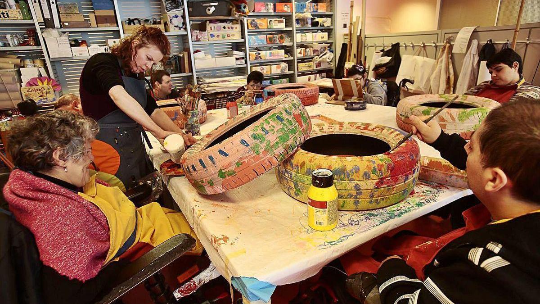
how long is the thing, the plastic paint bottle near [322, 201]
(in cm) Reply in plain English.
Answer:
My estimate is 18.0cm.
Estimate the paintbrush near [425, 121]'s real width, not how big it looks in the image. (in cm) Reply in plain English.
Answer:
Just about 1.1cm.
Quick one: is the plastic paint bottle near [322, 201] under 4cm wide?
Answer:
No
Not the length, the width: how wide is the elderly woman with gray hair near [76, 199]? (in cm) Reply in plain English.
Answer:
I'd put it at 40.5cm.
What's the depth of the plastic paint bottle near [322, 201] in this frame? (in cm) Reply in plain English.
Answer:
It's roughly 101.9cm from the lens.
